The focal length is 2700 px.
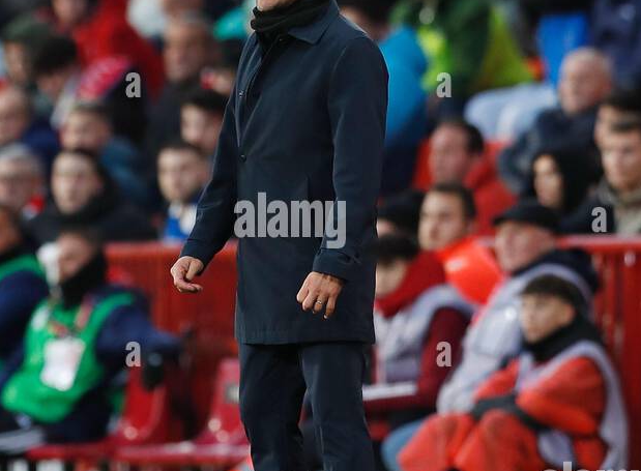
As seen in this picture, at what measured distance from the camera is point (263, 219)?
920 cm

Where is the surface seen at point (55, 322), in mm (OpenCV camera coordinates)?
(-1437, 471, 14628)

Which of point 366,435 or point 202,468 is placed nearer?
point 366,435

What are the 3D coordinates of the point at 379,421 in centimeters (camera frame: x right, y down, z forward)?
(30, 95, 1371)

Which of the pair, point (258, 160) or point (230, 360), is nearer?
point (258, 160)

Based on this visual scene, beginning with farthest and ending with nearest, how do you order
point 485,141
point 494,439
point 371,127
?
point 485,141 → point 494,439 → point 371,127

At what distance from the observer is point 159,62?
1891 cm

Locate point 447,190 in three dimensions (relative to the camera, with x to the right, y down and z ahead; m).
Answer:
(0.67, -0.23, 14.20)

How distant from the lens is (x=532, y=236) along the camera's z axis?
1350 cm

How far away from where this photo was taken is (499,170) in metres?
15.7

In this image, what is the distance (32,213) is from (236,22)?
2.60 metres

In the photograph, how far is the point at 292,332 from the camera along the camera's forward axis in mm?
9129

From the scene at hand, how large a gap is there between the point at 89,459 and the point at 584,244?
112 inches

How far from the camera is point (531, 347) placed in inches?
524

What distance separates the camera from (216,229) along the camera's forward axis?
9.51m

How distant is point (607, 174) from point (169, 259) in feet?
8.08

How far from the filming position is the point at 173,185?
15.5 meters

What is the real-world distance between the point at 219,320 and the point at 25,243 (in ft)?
4.12

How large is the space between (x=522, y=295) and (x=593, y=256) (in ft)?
2.15

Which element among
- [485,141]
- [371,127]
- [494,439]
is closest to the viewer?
[371,127]

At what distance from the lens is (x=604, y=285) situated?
13765 mm

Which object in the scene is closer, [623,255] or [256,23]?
[256,23]

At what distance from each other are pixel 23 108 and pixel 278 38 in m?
8.50
